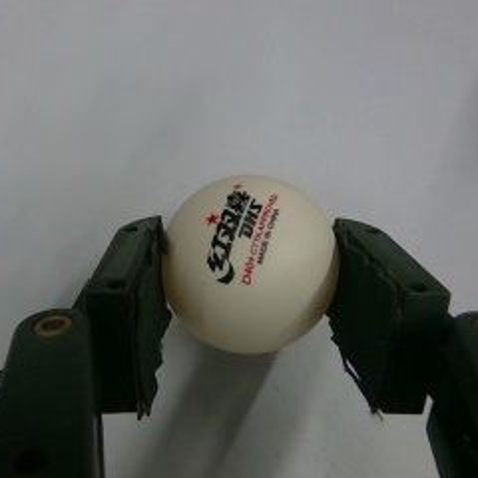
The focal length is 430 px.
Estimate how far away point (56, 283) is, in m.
0.12
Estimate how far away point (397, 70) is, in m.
0.16
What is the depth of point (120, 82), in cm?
14.9
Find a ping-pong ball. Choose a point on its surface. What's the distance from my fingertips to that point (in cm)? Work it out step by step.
Where the fingertips would meet: pixel (246, 264), depth ≈ 11.2 cm
Ping-pong ball: pixel (251, 255), depth ≈ 7.2 cm
Ahead = object depth - fingertip depth = 7.2 - 11.2 = -4.0 cm
Right of the fingertips ≈ -0.3 cm
Down from the fingertips ≈ -0.4 cm
Straight-line distance = sqrt(ahead^2 + right^2 + down^2) = sqrt((-4.0)^2 + (-0.3)^2 + (-0.4)^2) = 4.0 cm
